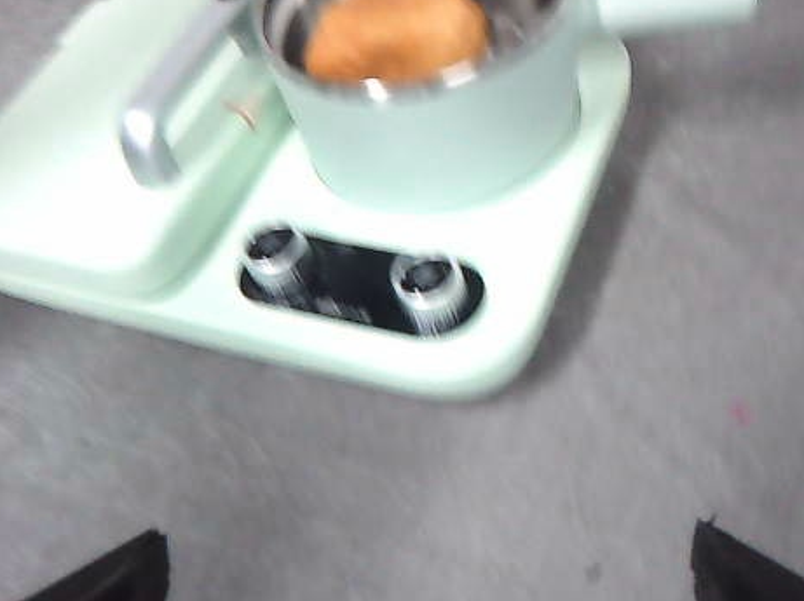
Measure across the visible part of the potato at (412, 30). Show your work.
Actual size ~ 8.8 cm
Edges: (306, 50), (484, 18)
Size in the image = sqrt((484 - 306)**2 + (50 - 18)**2) = 181 px
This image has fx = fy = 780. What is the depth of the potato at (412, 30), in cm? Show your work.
Depth = focal length * actual size / size in the image = 780 * 8.8 / 181 = 37.9 cm
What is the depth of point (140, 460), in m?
0.43
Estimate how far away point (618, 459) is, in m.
0.38
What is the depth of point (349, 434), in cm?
41.3
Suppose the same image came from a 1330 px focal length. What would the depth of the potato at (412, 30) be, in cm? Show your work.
Depth = focal length * actual size / size in the image = 1330 * 8.8 / 181 = 64.7 cm
